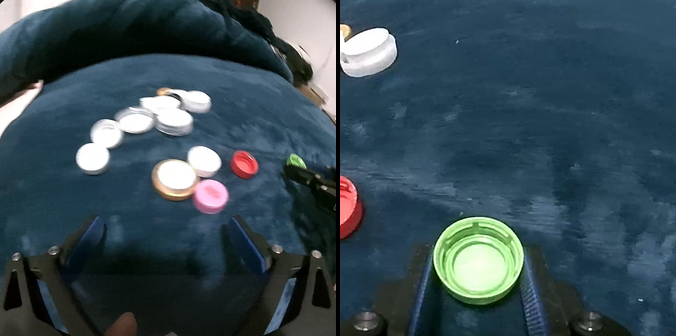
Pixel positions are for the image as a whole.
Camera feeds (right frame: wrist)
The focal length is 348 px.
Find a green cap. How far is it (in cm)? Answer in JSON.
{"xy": [479, 260], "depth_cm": 12.3}
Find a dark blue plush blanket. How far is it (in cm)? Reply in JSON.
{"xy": [647, 97], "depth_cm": 19.3}
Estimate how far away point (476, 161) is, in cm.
16.7
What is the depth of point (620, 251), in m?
0.132
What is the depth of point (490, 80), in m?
0.209
